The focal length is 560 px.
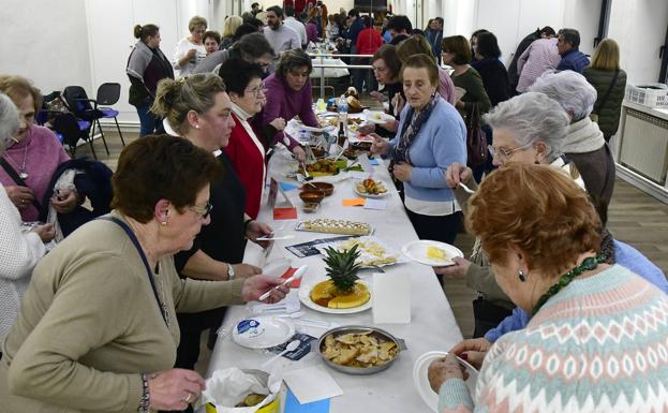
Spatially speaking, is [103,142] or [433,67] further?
[103,142]

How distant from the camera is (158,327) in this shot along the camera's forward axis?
1379mm

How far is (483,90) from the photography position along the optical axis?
15.8 ft

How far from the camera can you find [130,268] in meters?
1.27

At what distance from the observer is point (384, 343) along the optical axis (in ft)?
5.38

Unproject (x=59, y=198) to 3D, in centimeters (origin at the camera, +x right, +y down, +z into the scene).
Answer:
(-121, -3, 248)

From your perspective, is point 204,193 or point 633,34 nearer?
point 204,193

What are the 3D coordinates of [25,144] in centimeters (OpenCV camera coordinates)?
(-143, -29, 260)

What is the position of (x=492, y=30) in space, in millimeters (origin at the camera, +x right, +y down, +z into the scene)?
(2480, -2748, 8773)

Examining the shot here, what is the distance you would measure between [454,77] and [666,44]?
3.00 metres

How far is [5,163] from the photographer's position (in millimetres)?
2463

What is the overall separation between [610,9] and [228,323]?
23.9 ft

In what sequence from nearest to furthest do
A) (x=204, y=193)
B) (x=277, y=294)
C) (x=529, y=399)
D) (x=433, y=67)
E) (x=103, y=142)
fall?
(x=529, y=399)
(x=204, y=193)
(x=277, y=294)
(x=433, y=67)
(x=103, y=142)

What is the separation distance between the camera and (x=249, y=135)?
8.75ft

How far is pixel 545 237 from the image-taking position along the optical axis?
103 centimetres

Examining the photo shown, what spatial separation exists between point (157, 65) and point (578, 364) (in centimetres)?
635

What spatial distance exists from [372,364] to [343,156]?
2.58 meters

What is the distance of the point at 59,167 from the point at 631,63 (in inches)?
237

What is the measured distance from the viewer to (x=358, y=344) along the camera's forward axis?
1636 millimetres

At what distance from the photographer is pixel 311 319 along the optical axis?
186 centimetres

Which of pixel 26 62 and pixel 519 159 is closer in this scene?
pixel 519 159

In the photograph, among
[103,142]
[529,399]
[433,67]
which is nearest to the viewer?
[529,399]

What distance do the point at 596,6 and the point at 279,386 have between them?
26.9 feet
